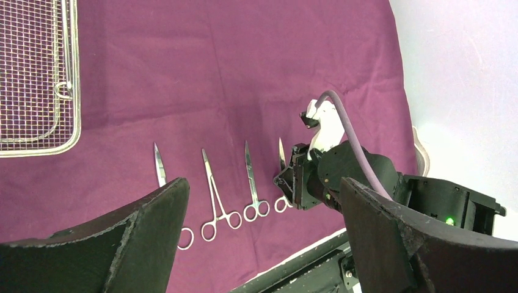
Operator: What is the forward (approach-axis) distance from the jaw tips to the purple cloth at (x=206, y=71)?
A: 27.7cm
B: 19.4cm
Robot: A
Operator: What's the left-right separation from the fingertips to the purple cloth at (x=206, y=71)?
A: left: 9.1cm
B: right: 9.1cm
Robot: A
